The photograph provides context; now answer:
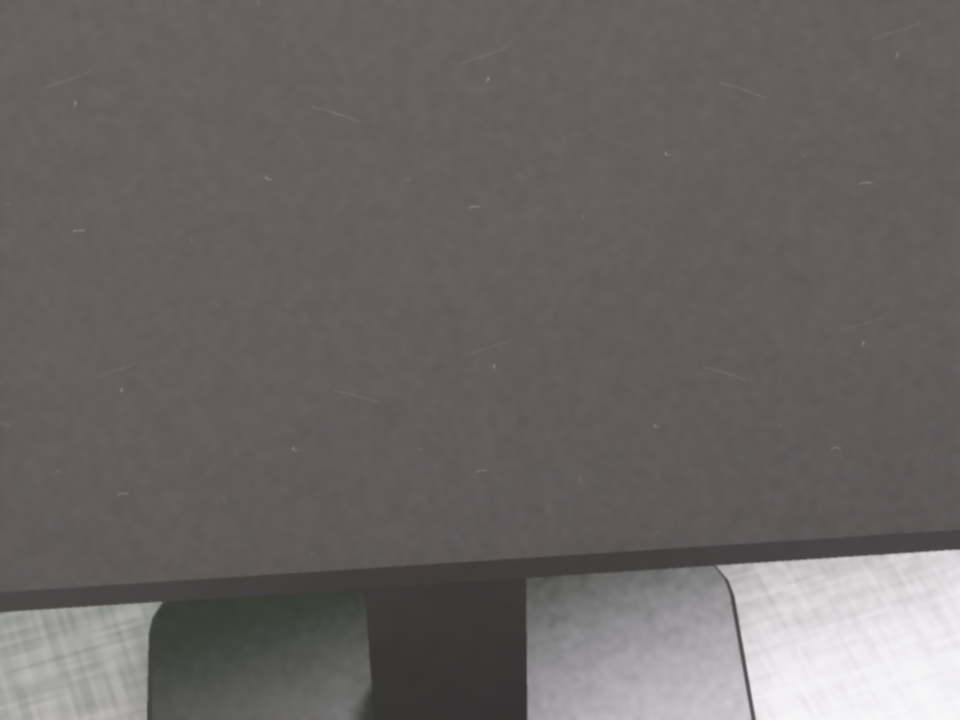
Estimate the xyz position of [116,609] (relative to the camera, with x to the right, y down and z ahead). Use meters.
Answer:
(-0.138, 0.095, 1.039)

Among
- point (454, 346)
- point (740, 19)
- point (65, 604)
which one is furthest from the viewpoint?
point (65, 604)

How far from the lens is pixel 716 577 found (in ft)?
3.385

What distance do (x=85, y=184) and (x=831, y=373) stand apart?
24.0 centimetres

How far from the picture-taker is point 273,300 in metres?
0.812

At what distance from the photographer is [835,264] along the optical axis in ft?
2.682

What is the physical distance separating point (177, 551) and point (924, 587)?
0.307 meters

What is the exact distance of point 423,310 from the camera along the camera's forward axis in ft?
2.688

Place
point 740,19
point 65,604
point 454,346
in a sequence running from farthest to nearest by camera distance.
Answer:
point 65,604, point 454,346, point 740,19

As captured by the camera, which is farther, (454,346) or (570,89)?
(454,346)

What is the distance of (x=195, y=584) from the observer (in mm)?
903

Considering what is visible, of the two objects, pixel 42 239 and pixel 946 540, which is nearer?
pixel 42 239

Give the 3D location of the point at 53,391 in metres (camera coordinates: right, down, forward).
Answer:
(-0.130, 0.010, 0.833)

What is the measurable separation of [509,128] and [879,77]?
0.344ft

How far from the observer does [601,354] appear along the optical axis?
83.8cm

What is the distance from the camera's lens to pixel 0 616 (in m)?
1.038

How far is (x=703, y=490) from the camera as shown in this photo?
886mm

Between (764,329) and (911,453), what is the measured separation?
0.261 feet

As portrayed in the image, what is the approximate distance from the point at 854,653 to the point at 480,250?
0.959 feet

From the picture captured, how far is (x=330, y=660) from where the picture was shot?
100.7 cm

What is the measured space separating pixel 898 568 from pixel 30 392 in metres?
0.372

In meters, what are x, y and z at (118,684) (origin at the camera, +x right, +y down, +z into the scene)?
(-0.134, 0.120, 1.014)
